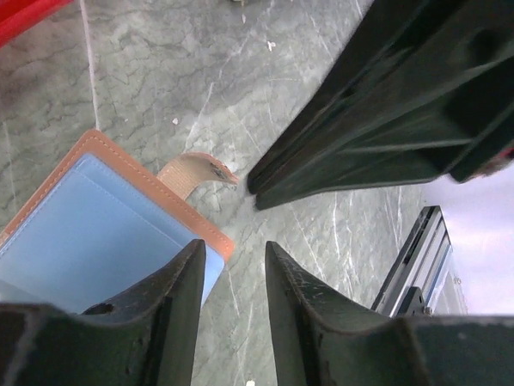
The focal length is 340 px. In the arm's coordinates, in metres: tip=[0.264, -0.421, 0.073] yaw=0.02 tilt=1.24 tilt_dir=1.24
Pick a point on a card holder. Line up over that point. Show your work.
Card holder: pixel (102, 223)
Going straight down, the gripper lands at: (166, 258)
Error right in the image ~ -0.046 m
Error up in the image ~ 0.012 m
Image right, in the arm's axes = (cos(yaw), sin(yaw)) = (cos(0.02), sin(0.02)) = (1.000, 0.020)
Image up, in the arm's axes = (-sin(yaw), cos(yaw)) = (-0.020, 1.000)
Move = error right * image right + error up * image up = -0.046 * (1.000, 0.020) + 0.012 * (-0.020, 1.000) = (-0.046, 0.011) m
Goal = tip + move = (0.264, -0.421) + (-0.046, 0.011) = (0.218, -0.410) m
Distance to move = sqrt((-0.046)**2 + 0.011**2) = 0.047 m
Lined up already (within 0.02 m)? 0.047 >= 0.02, so no
